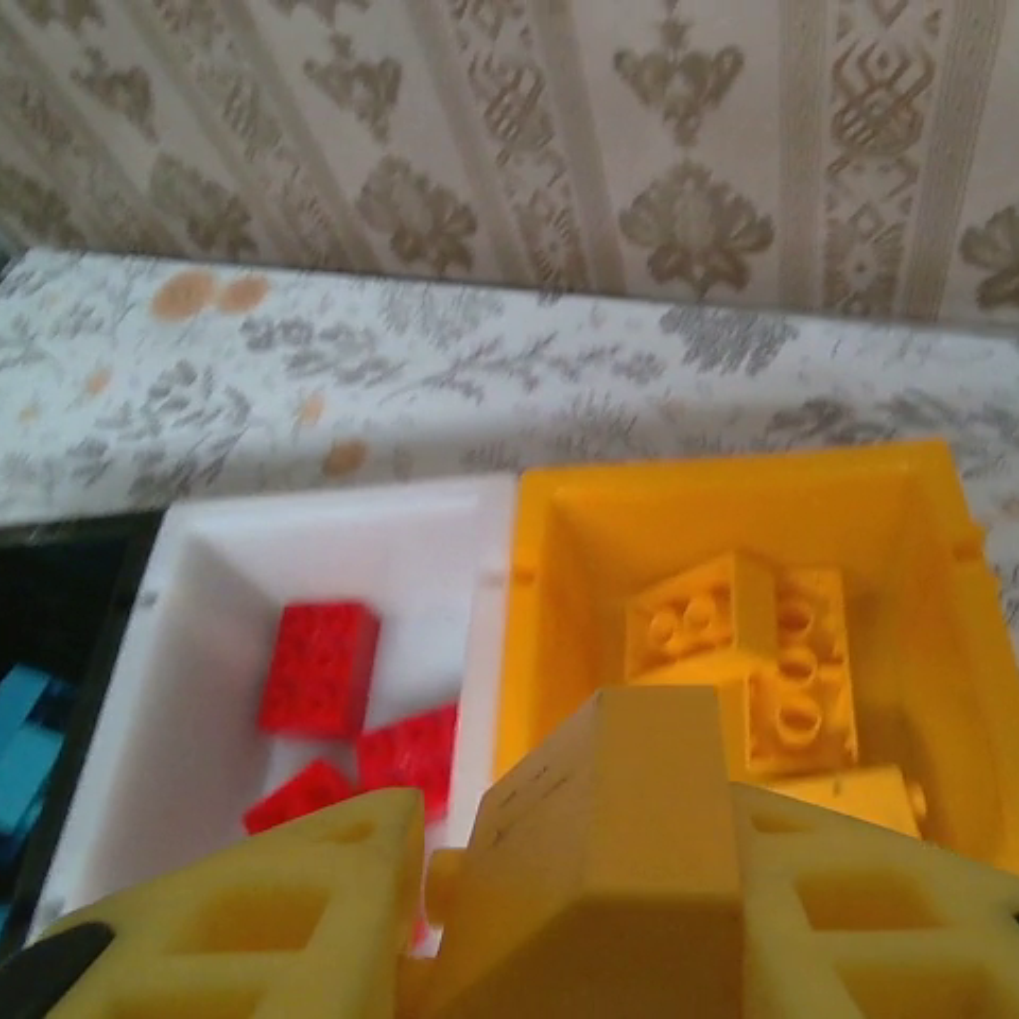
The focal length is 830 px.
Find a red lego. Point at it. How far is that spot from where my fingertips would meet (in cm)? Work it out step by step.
Where the fingertips would meet: at (560, 824), depth ≈ 9.3 cm
Red lego: at (323, 642), depth ≈ 30.0 cm
Forward = object depth - fingertip depth = 30.0 - 9.3 = 20.7 cm
Right of the fingertips ≈ -8.3 cm
Down from the fingertips ≈ 1.3 cm
Straight-line distance = sqrt(forward^2 + right^2 + down^2) = sqrt(20.7^2 + (-8.3)^2 + 1.3^2) = 22.3 cm
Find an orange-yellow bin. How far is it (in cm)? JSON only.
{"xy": [879, 514], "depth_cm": 23.9}
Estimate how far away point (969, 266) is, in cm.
32.9
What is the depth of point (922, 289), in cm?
34.6
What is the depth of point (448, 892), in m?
0.088
